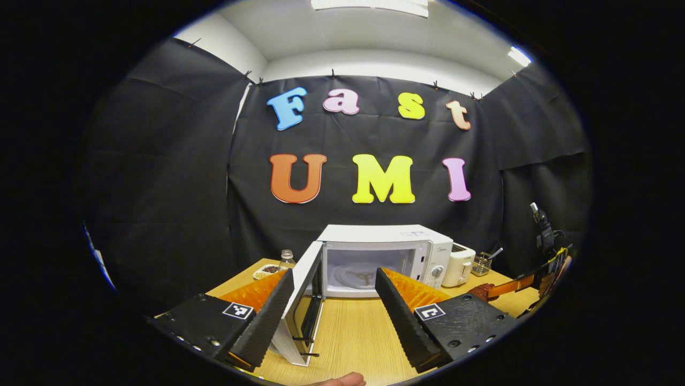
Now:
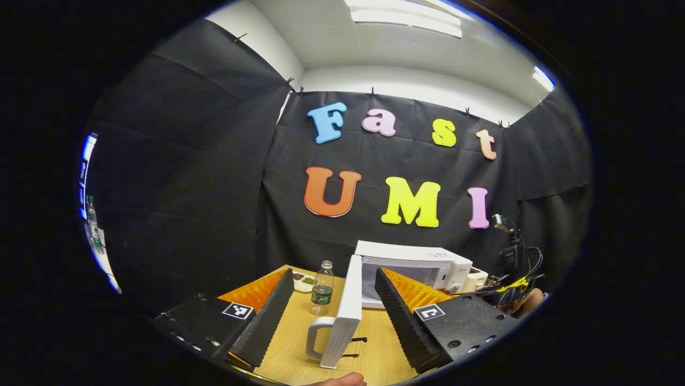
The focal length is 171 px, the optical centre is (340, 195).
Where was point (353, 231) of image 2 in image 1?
[325, 216]
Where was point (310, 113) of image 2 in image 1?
[270, 102]
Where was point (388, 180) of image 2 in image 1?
[355, 158]
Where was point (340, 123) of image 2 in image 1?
[301, 108]
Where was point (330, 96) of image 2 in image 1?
[290, 82]
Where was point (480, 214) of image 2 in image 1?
[460, 185]
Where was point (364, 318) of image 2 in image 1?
[338, 310]
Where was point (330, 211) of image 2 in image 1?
[299, 197]
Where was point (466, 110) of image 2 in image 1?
[434, 83]
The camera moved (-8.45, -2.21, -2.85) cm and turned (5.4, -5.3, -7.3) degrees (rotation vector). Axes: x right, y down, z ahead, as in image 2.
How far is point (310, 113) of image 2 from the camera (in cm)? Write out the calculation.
Same point in image 1: (270, 102)
Lens distortion: too large to triangulate
Depth by eye ≈ 99.9 cm
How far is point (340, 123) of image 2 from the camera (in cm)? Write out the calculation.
Same point in image 1: (301, 108)
Lens distortion: too large to triangulate
Depth by eye ≈ 99.0 cm
